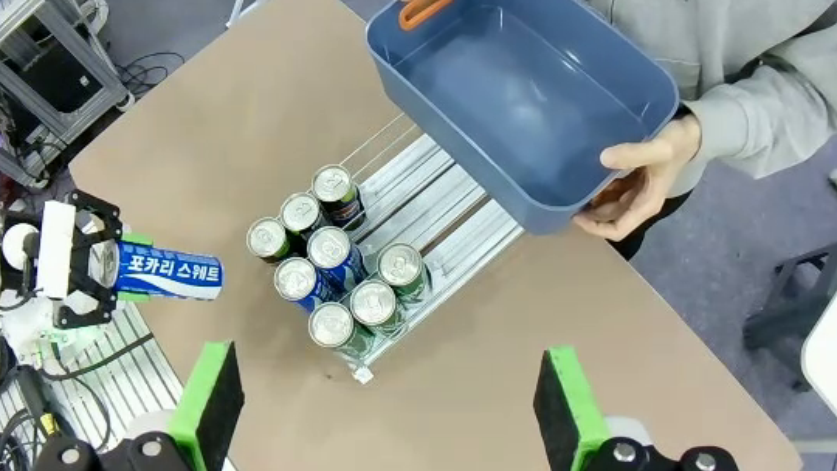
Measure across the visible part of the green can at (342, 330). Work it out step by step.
Actual size ≈ 4.6 cm
Edges: (326, 347), (354, 319)
Size in pixels = sqrt((354 - 326)^2 + (347 - 319)^2) = 40 px
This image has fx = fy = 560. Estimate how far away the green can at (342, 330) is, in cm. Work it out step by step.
Depth = focal length * actual size / size in pixels = 560 * 4.6 / 40 = 64.4 cm
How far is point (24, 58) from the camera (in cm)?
200.9
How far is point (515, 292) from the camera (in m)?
0.730
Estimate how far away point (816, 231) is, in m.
1.490
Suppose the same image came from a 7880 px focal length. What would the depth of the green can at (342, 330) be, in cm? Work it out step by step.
Depth = focal length * actual size / size in pixels = 7880 * 4.6 / 40 = 906.2 cm
